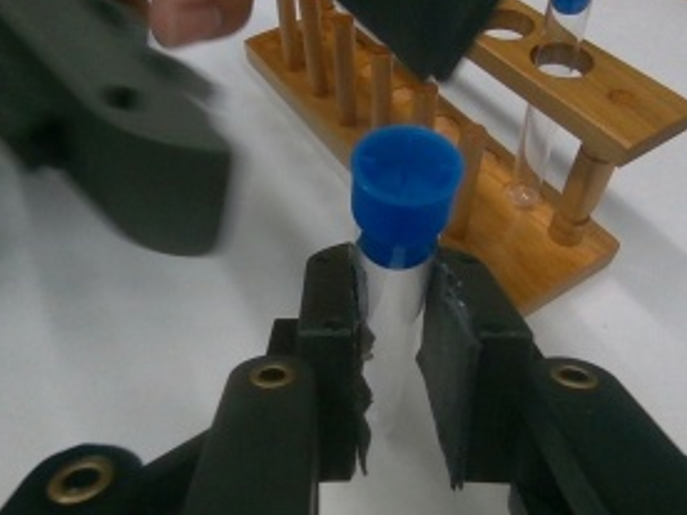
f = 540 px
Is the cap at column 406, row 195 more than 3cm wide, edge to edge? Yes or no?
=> No.
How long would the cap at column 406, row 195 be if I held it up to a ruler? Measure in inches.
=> Somewhere around 0.8in.
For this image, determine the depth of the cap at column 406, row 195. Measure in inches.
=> It's roughly 2.6in from the lens.
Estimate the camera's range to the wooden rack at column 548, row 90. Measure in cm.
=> Maybe 18.6cm.
